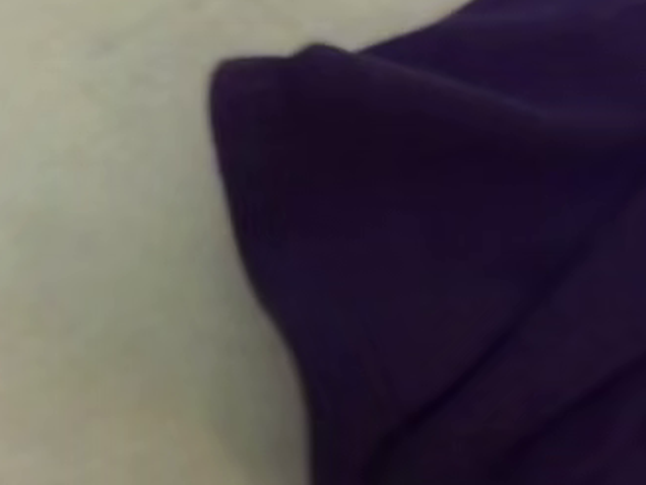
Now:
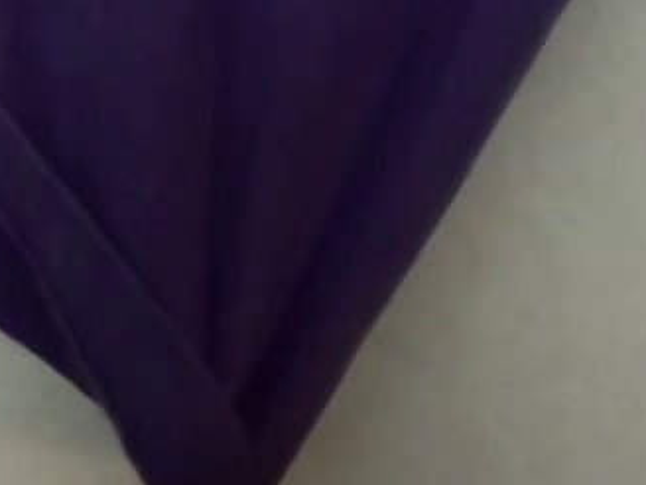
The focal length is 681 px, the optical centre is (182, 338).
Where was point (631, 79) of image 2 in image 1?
out of view
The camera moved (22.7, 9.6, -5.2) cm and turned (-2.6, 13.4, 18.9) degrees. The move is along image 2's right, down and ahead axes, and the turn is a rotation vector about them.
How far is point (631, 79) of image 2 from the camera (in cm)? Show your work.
Same point in image 1: out of view, so can't triangulate
Depth: about 18.2 cm
